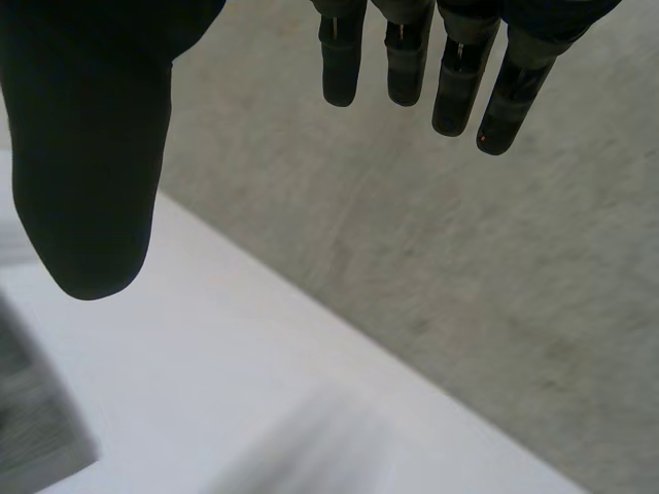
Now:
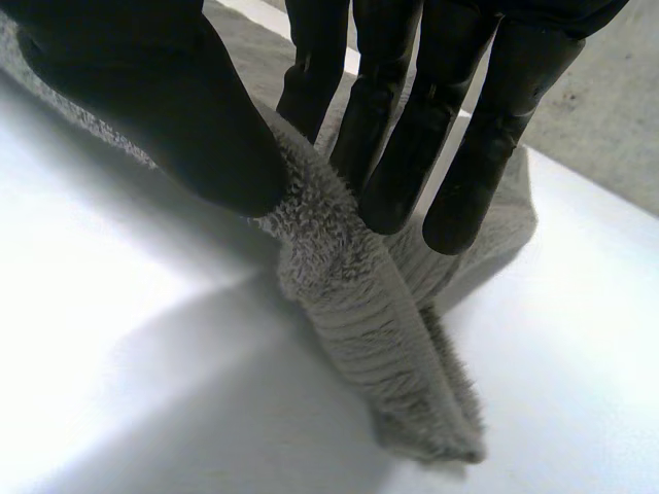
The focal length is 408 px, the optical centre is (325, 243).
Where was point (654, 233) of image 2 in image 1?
[485, 446]
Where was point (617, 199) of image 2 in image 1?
[459, 410]
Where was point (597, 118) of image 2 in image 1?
[441, 342]
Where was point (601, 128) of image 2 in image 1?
[445, 349]
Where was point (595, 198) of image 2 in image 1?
[442, 413]
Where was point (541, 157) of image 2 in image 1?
[402, 372]
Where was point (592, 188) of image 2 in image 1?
[441, 402]
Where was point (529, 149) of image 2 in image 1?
[394, 362]
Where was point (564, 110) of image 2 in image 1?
[418, 332]
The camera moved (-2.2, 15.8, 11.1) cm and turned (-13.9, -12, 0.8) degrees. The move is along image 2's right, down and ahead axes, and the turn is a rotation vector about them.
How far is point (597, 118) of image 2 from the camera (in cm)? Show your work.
Same point in image 1: (441, 342)
Lens distortion: small
Without the rotation = (441, 342) rotated by (13.9, 12, -0.8) degrees = (537, 243)
Disparity in y = 243 - 118 = 125 px
Pixels from centre = 243 - 243 = 0 px
Depth = (focal length · move down - pixels from centre · move ahead) / disparity = (408 · 15.8 - 0 · 11.1) / 125 = (6446.4 - 0) / 125 = 6446.4 / 125 = 51.6 cm
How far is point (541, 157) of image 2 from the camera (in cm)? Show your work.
Same point in image 1: (402, 372)
Lens distortion: small
Without the rotation = (402, 372) rotated by (13.9, 12, -0.8) degrees = (491, 272)
Disparity in y = 272 - 157 = 115 px
Pixels from centre = 272 - 243 = 29 px
Depth = (focal length · move down - pixels from centre · move ahead) / disparity = (408 · 15.8 - 29 · 11.1) / 115 = (6446.4 - 321.9) / 115 = 6124.5 / 115 = 53.3 cm
